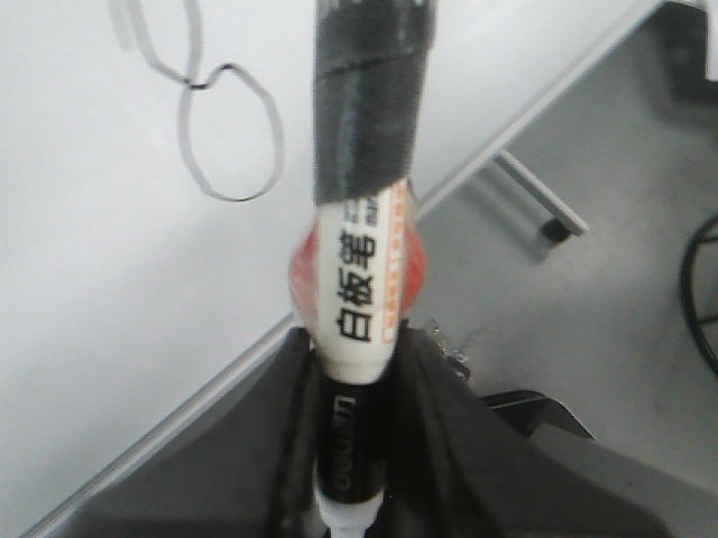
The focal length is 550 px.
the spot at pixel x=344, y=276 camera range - 0.094 m
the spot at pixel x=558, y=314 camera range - 1.231 m
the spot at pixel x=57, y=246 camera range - 0.262 m
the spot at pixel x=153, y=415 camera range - 0.346 m
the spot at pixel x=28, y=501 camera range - 0.320 m
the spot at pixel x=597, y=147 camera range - 1.434 m
